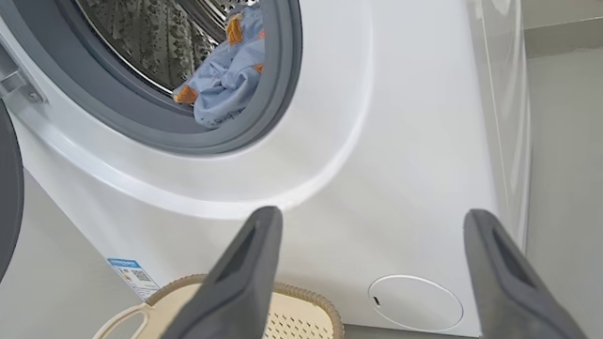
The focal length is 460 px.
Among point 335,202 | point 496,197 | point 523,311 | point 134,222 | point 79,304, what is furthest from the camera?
point 79,304

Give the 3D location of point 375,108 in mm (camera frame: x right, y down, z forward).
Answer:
(61, -51, 372)

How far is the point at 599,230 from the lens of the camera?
59.5cm

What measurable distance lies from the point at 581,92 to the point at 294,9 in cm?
72.3

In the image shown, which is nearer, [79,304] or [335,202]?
[335,202]

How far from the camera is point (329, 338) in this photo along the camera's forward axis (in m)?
0.564

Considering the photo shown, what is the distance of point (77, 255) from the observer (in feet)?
3.570

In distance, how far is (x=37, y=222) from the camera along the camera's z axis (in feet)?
4.175

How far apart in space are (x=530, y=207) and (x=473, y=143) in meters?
0.391

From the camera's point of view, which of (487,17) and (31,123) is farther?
(31,123)

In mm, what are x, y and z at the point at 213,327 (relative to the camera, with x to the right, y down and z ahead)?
(-13, 24, 74)

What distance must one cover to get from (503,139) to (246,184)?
0.281 metres

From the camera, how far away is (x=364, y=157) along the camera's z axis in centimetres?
41.2

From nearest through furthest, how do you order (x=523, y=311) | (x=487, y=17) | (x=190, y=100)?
1. (x=523, y=311)
2. (x=487, y=17)
3. (x=190, y=100)

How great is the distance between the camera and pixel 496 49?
15.37 inches

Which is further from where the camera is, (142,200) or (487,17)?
(142,200)

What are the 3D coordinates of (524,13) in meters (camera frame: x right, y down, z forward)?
(0.525, -0.369, 1.014)

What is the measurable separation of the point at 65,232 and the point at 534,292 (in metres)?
1.272

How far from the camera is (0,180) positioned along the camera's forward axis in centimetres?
55.7

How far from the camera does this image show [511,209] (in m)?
0.454

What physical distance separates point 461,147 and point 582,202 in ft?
1.318

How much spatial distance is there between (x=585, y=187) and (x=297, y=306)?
467mm

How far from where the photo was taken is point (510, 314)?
0.075 meters
